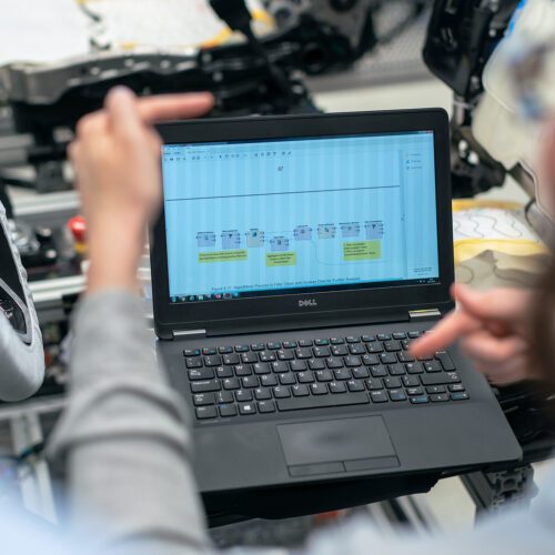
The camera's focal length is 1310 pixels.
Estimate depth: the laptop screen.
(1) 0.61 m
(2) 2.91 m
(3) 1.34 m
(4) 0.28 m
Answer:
(3)
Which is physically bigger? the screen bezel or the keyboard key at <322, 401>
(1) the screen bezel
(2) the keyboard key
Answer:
(1)
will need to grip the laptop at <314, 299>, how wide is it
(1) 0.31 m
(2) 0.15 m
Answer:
(1)
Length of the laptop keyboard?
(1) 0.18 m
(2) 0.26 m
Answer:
(2)
